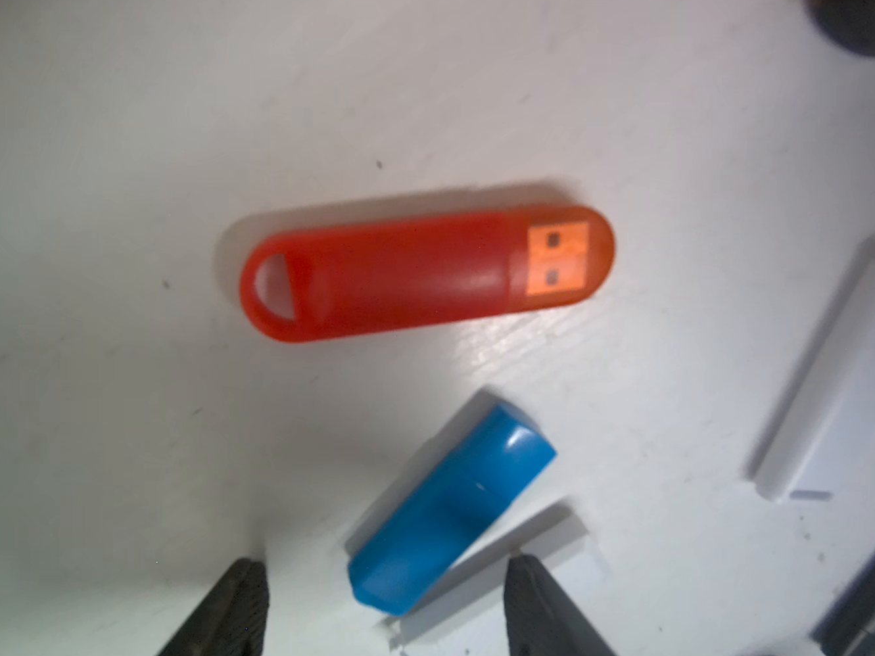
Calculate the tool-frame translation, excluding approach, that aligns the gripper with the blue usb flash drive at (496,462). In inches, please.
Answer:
0.8 inches to the right, then 0.9 inches up
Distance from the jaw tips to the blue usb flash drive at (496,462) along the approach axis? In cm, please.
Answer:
Approx. 0.7 centimetres
